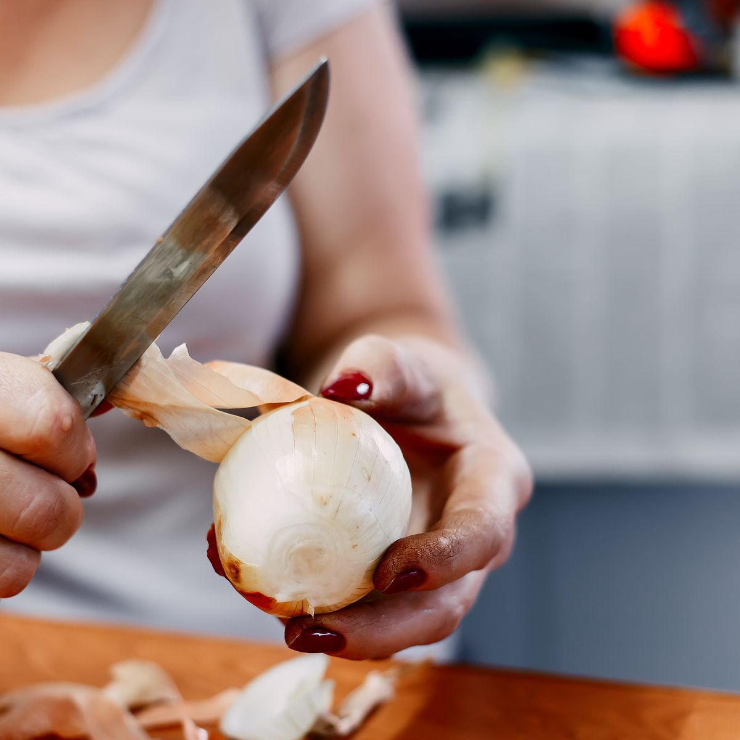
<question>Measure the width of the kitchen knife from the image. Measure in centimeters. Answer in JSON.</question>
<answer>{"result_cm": 2}</answer>
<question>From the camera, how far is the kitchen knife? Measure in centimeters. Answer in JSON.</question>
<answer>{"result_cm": 49}</answer>
